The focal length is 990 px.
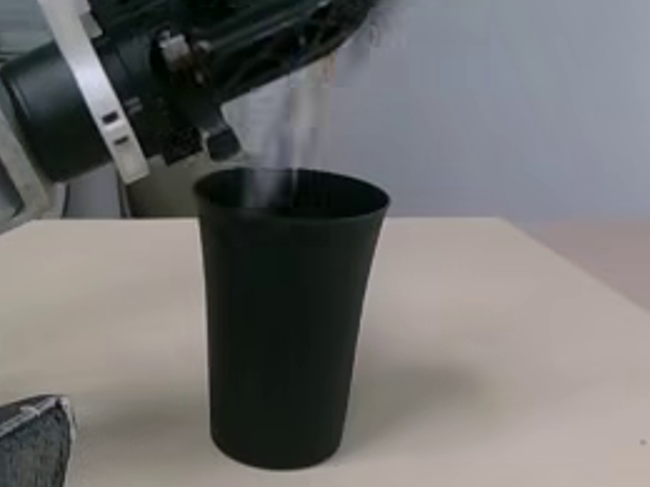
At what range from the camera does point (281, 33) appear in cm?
36.9

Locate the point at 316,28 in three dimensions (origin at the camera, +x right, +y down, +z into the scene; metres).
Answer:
(-0.003, -0.078, 0.376)

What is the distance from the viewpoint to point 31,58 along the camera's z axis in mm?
356

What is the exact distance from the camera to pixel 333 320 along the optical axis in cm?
40.1

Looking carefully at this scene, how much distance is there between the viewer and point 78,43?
1.125ft

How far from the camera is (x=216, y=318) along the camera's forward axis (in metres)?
0.405

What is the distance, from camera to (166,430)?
1.445 ft

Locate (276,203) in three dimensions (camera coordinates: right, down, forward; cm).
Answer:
(-2.1, -1.7, 44.0)

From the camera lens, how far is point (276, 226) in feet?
1.210

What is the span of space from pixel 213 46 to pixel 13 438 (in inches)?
11.37

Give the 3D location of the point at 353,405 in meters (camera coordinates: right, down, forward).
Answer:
(0.015, 0.079, 0.479)

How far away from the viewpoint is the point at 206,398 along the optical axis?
18.63 inches

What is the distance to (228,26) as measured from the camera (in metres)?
0.364
